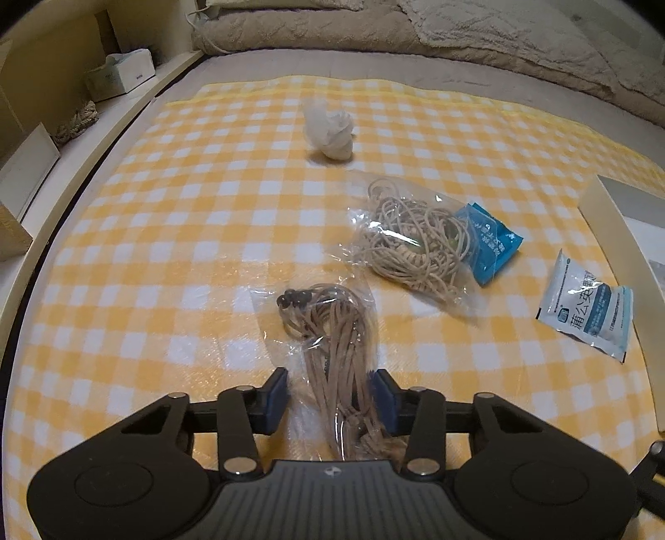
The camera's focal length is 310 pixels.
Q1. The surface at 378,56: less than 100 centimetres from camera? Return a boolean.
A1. True

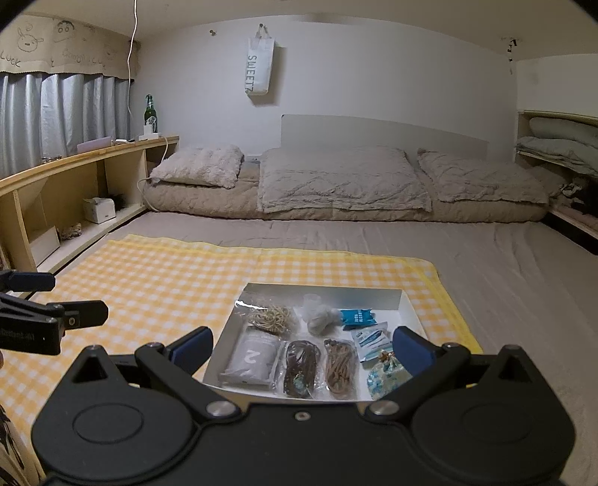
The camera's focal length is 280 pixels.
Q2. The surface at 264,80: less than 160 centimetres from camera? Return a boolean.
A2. True

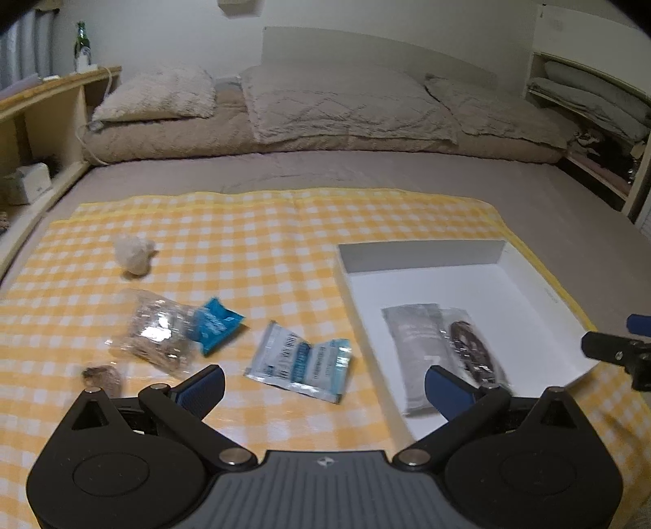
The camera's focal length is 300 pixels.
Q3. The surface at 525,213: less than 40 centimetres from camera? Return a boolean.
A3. False

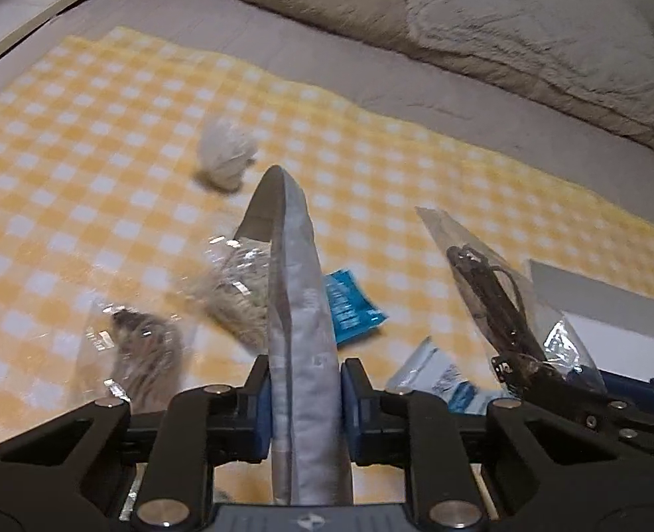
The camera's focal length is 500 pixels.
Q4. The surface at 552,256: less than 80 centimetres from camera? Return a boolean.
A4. True

